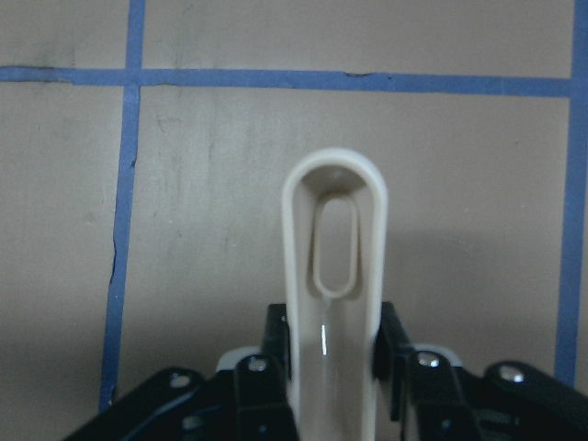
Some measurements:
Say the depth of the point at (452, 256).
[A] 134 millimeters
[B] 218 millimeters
B
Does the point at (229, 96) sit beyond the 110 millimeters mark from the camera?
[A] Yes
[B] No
A
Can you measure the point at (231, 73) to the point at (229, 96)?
13 millimeters
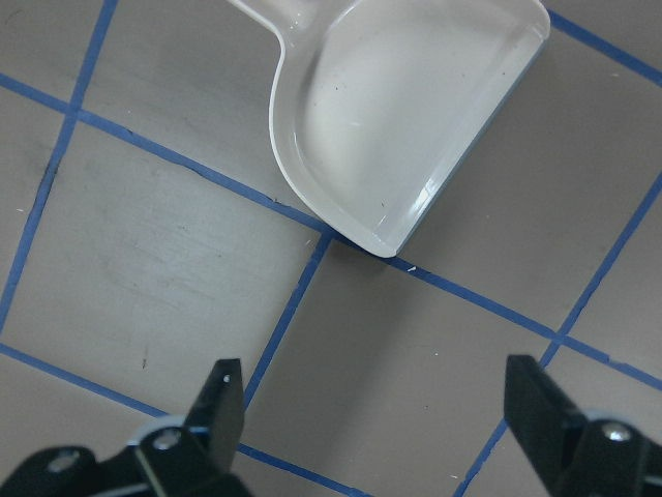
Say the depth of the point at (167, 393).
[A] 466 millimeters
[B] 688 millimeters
A
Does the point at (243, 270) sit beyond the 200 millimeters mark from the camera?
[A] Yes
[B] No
A
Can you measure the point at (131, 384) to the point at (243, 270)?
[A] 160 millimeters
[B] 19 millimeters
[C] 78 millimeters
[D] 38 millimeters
A
